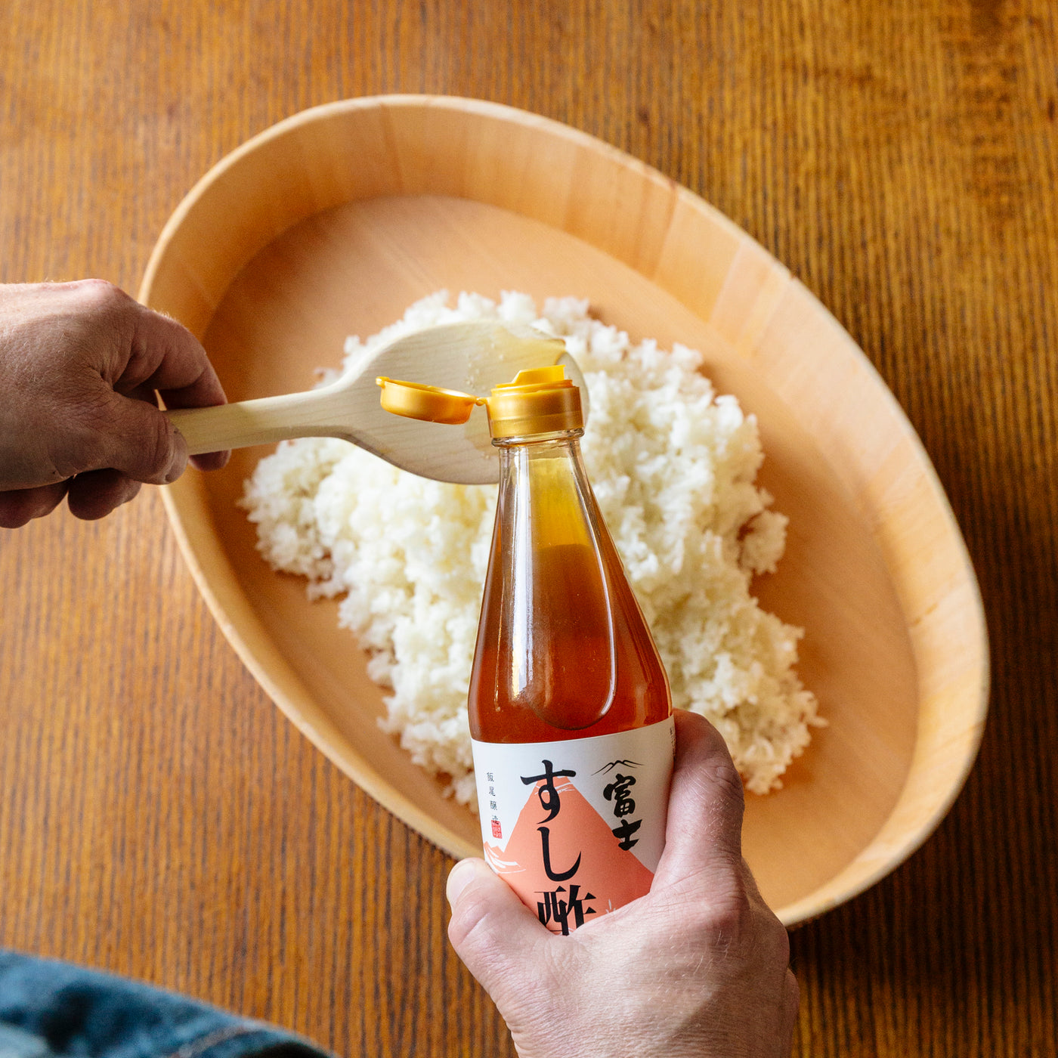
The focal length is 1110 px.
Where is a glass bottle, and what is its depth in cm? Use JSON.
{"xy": [557, 669], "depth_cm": 36.5}
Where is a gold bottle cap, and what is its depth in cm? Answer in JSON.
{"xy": [504, 404], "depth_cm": 35.3}
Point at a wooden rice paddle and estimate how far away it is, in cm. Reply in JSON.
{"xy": [382, 428], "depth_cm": 46.2}
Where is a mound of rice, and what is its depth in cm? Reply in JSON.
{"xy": [648, 515], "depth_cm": 53.0}
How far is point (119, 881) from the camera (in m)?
0.537
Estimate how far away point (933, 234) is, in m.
0.586
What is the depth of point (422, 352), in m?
0.475
